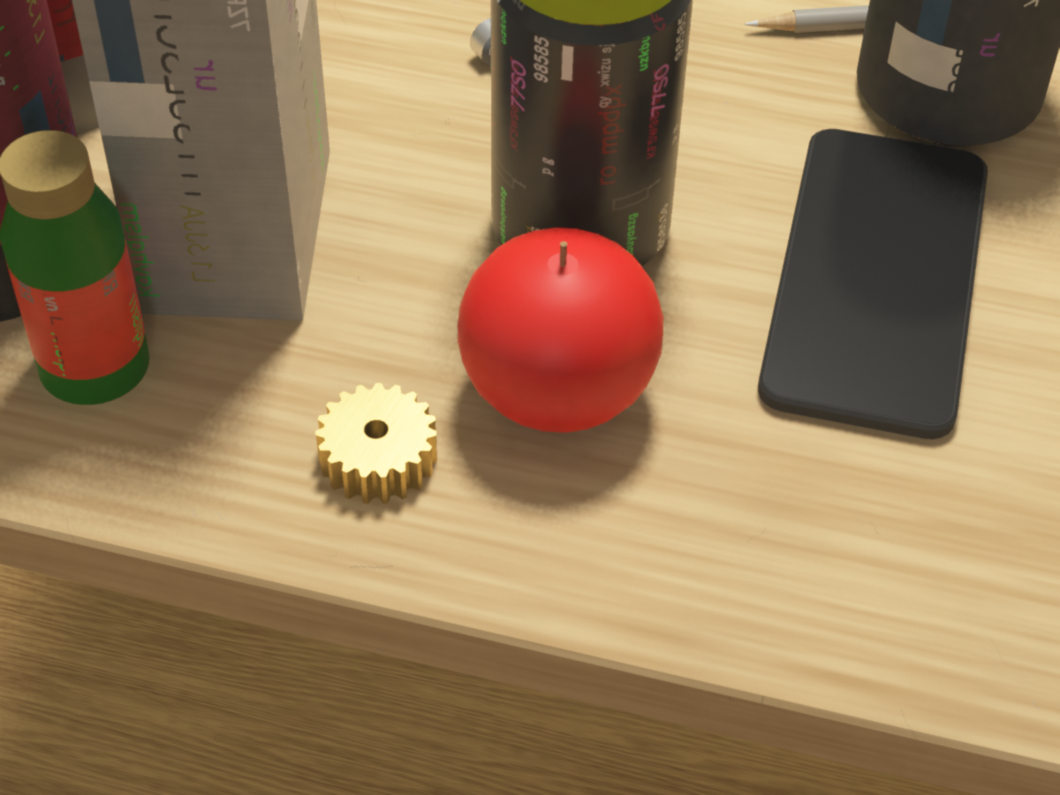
(1) How far off is the bottle @ <71, 271> from whoever took this picture? Reply in plain English.
Solution: From where the picture was taken, the bottle @ <71, 271> is about 668 millimetres away.
(2) The point at <381, 769> vs the gear @ <376, 443>: is the first one nearer the camera? Return a boolean.
Solution: false
(3) I want to know how far the point at <854, 132> is from the camera. Reply in plain English.
Solution: The z-distance from the camera to the point at <854, 132> is 812 millimetres.
(4) How far apart are the phone @ <876, 285> and the bottle @ <71, 271> in real space, point to point? Reply in plain English.
Solution: A straight line from the phone @ <876, 285> to the bottle @ <71, 271> would be 308 millimetres long.
(5) Estimate the extra distance from the camera to the point at <230, 745> compared with the phone @ <876, 285>. Reply in plain English.
Solution: In this image, the point at <230, 745> is behind the phone @ <876, 285> by roughly 656 millimetres.
(6) What distance is the point at <163, 291> from the camera at? Reply in plain English.
Solution: Along the camera's viewing axis, the point at <163, 291> is 740 millimetres out.
